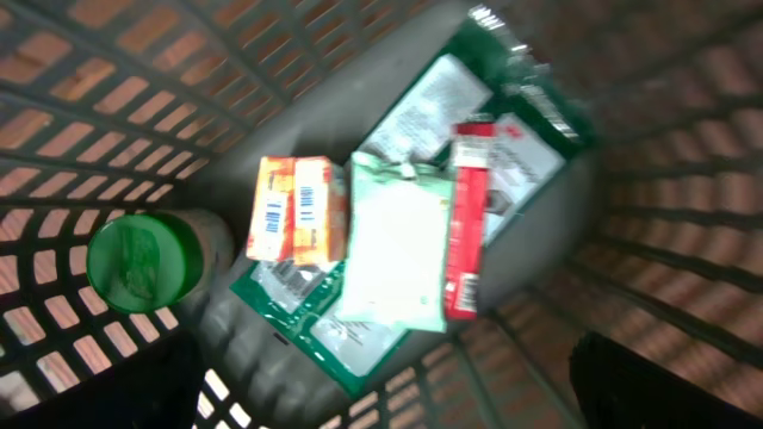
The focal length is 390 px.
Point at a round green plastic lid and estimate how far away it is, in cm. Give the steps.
Position in the image: (144, 249)
Edge pixels: (141, 214), (148, 312)
Size in the image = sqrt((148 - 141)^2 + (312 - 214)^2) = 98 px
Real size: about 6.4 cm
Distance = focal length * real size / size in the image = 390 * 6.4 / 98 = 25.5 cm
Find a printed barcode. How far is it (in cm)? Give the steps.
Position in the image: (467, 297)
Edge pixels: (466, 310), (467, 273)
Size in the image = sqrt((467 - 466)^2 + (310 - 273)^2) = 37 px
Real size: about 3.1 cm
Distance = focal length * real size / size in the image = 390 * 3.1 / 37 = 32.7 cm
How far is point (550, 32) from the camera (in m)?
0.271
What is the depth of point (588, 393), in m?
0.087
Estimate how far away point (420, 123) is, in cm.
31.0
